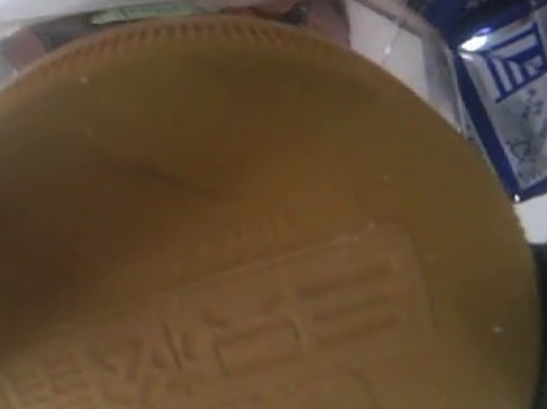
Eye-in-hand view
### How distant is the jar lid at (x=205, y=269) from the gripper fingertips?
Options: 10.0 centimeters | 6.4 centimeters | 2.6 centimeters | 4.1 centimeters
2.6 centimeters

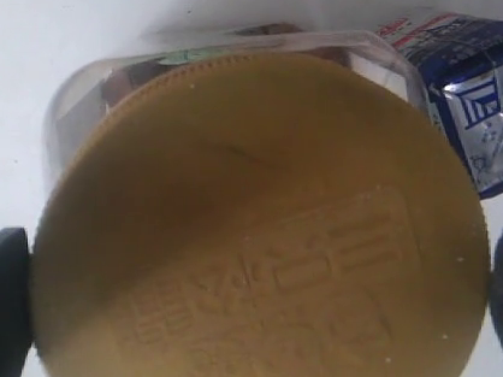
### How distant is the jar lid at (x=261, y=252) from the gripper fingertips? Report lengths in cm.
1.6 centimeters

